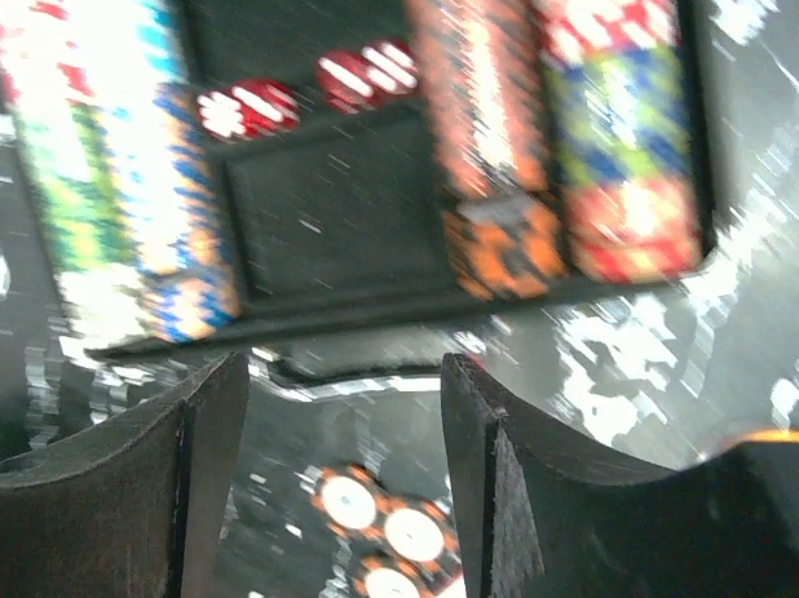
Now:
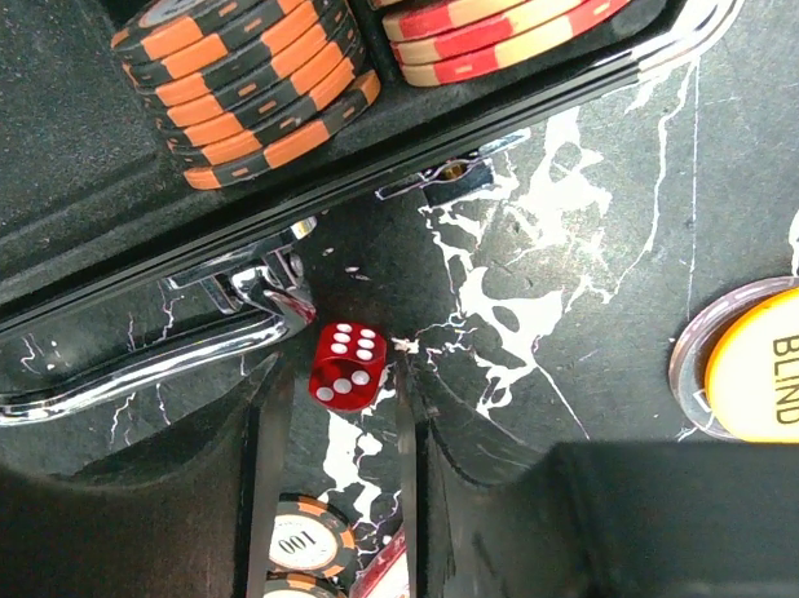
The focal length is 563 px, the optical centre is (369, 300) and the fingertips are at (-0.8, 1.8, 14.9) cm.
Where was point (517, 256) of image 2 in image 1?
[615, 380]
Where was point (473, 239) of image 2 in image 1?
[591, 363]
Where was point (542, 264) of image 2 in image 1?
[629, 386]
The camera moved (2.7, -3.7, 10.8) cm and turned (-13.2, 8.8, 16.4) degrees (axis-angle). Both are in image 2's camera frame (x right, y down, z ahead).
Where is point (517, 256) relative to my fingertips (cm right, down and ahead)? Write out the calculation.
Match in image 1: (615, 380)
Lens distortion: small
Corrected for the turn = (615, 380) rotated by (13.2, -8.8, -16.4) degrees = (514, 193)
Disparity in y = 193 - 256 = -63 px
Pixels from centre = 193 - 300 = -107 px
Depth = (focal length * move down - pixels from centre * move ahead) / disparity = (563 * (-3.7) - (-107) * 10.8) / (-63) = (-2083.1 - (-1155.6)) / (-63) = -927.5 / (-63) = 14.7 cm
Right of the camera = (x - centre x) * depth / focal length = (517 - 369) * 14.7 / 563 = 3.9 cm
Down from the camera = (y - centre y) * depth / focal length = (256 - 300) * 14.7 / 563 = -1.1 cm
Offset = (right, down, depth) - fingertips = (3.9, -1.1, 14.7) - (-0.8, 1.8, 14.9) = (4.7, -2.9, -0.2) cm
Between the fingers? no
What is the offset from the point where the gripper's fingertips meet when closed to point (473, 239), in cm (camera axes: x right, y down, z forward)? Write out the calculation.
Match in image 1: (591, 363)
Lens distortion: small
Corrected for the turn = (591, 363) rotated by (13.2, -8.8, -16.4) degrees = (489, 183)
Disparity in y = 183 - 239 = -56 px
Pixels from centre = 183 - 300 = -117 px
Depth = (focal length * move down - pixels from centre * move ahead) / disparity = (563 * (-3.7) - (-117) * 10.8) / (-56) = (-2083.1 - (-1263.6)) / (-56) = -819.5 / (-56) = 14.6 cm
Right of the camera = (x - centre x) * depth / focal length = (473 - 369) * 14.6 / 563 = 2.7 cm
Down from the camera = (y - centre y) * depth / focal length = (239 - 300) * 14.6 / 563 = -1.6 cm
Offset = (right, down, depth) - fingertips = (2.7, -1.6, 14.6) - (-0.8, 1.8, 14.9) = (3.5, -3.4, -0.3) cm
Between the fingers? no
